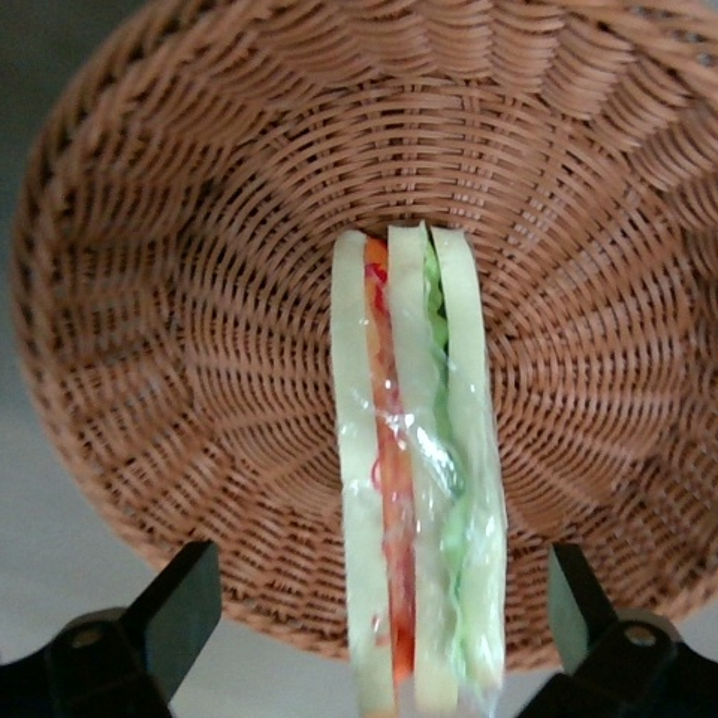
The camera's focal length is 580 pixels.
**If only the right half of the picture were kept, would the part of the basket near (639, 175) be cropped out?
(1) no
(2) yes**
(1)

**Suppose the picture is shown in a mirror. Does the basket near (639, 175) then appear on the right?
(1) no
(2) yes**
(1)

